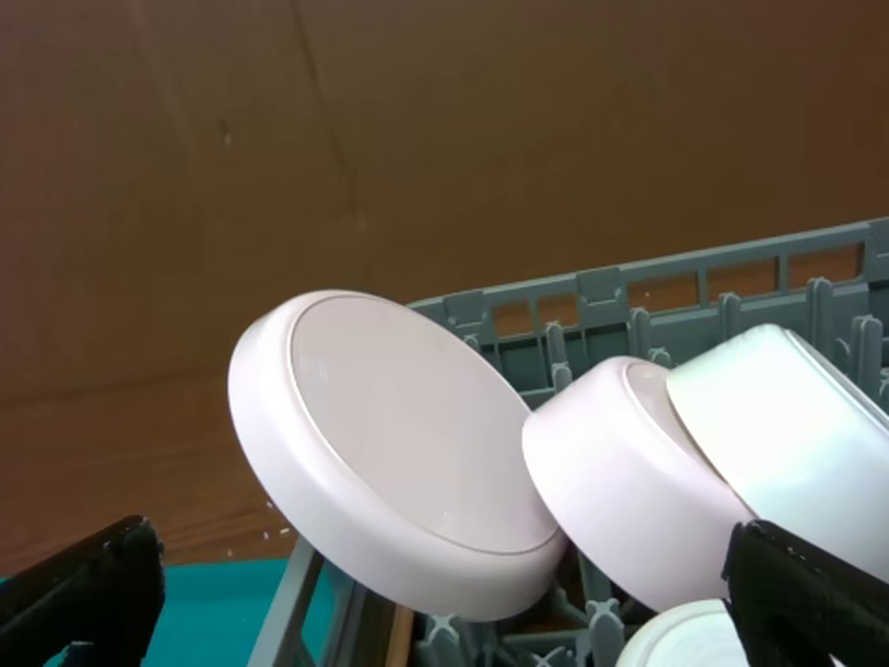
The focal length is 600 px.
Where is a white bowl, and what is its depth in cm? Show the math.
Location: (378, 415)
Endpoints: (263, 317), (539, 593)
Size in the image = sqrt((539 - 263)^2 + (593 - 317)^2) = 390 px
True size: about 16.7 cm
Depth = focal length * true size / size in the image = 600 * 16.7 / 390 = 25.7 cm
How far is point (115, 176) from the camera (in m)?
0.600
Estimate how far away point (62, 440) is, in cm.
61.3
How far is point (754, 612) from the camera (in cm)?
8.7
